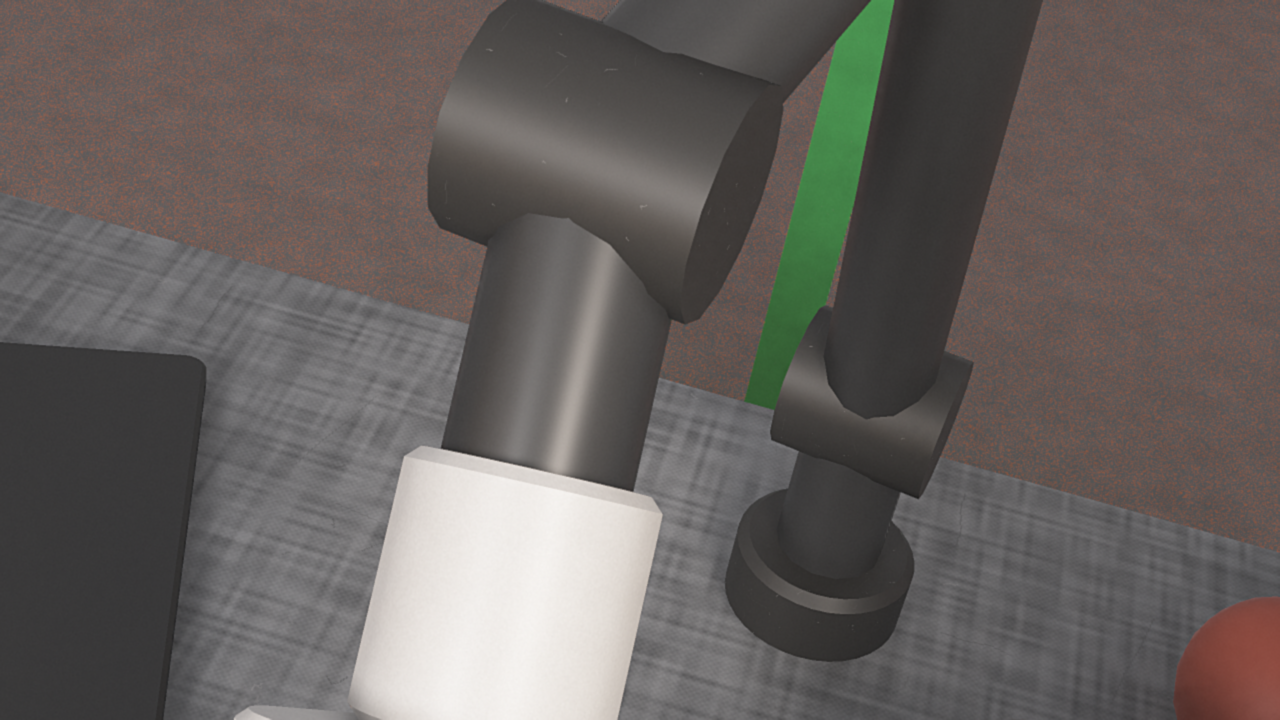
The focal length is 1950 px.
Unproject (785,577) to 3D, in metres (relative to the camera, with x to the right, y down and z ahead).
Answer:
(0.056, 0.084, 0.757)

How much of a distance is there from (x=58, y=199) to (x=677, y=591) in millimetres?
1882

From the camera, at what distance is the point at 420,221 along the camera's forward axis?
2.582 meters

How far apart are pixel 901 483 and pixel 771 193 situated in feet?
6.843

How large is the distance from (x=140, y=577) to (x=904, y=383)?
0.294 metres

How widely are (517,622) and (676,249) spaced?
0.268 ft

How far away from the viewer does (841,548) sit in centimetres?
75.1

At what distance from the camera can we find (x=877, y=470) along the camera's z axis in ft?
2.351

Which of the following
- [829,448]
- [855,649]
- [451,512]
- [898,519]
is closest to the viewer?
[451,512]

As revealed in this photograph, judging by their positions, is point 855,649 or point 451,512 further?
point 855,649

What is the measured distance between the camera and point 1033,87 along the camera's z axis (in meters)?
3.163

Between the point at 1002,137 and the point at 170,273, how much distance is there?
446 mm

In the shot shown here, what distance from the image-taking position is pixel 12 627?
2.307ft

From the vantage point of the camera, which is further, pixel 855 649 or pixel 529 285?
pixel 855 649

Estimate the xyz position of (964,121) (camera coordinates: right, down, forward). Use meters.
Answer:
(0.097, -0.071, 0.580)

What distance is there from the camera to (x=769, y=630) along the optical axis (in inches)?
30.19

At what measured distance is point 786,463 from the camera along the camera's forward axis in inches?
34.10

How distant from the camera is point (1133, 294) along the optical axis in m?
2.730

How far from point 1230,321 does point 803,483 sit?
2.114 metres

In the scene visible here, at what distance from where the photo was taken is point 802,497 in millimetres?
749

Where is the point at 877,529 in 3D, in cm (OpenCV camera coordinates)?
(9.1, 6.5, 75.1)

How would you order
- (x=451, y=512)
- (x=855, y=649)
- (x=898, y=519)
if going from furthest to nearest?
1. (x=898, y=519)
2. (x=855, y=649)
3. (x=451, y=512)

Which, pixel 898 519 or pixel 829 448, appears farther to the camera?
pixel 898 519
